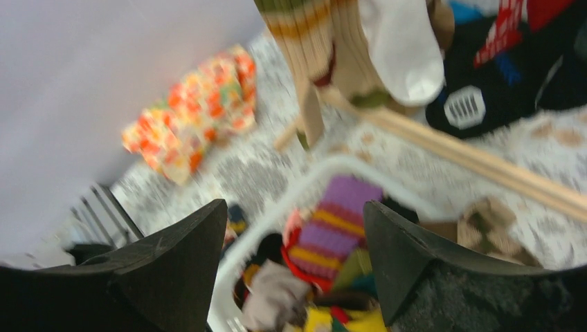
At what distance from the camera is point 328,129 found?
542 millimetres

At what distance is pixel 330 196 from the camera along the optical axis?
36.6cm

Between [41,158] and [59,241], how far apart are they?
184 millimetres

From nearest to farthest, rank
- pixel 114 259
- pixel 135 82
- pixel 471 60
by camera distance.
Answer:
1. pixel 114 259
2. pixel 471 60
3. pixel 135 82

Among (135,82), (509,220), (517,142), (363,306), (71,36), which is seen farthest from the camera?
(135,82)

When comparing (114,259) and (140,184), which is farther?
(140,184)

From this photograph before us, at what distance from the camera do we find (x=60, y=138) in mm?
580

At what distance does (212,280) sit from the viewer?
0.410 feet

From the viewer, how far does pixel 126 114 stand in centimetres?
64.9

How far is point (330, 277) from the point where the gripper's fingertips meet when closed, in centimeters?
17.5

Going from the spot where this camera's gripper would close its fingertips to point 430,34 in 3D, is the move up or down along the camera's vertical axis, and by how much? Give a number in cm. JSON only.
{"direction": "up", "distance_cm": 17.6}

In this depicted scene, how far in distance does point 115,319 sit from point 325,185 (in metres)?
0.34

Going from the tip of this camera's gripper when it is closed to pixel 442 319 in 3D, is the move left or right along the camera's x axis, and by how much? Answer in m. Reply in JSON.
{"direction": "right", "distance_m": 0.035}

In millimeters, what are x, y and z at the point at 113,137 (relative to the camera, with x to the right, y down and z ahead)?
(-402, -69, 654)

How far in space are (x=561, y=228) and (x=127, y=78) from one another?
764 millimetres

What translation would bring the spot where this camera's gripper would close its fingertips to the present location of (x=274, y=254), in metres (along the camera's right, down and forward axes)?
(-0.025, 0.083, 0.205)

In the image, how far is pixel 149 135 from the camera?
0.66 metres

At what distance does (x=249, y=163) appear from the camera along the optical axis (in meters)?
0.56

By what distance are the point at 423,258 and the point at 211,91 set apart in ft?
2.04

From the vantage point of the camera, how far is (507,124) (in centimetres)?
35.7

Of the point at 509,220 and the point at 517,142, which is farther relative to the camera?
the point at 517,142

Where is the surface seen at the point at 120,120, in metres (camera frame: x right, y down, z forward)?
(-0.383, -0.107, 0.645)

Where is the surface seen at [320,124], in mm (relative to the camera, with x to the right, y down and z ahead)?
(31, -60, 396)

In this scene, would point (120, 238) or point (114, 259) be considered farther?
point (120, 238)

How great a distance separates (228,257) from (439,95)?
0.35m

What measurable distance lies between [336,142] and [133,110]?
1.502ft

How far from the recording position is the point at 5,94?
49.3 cm
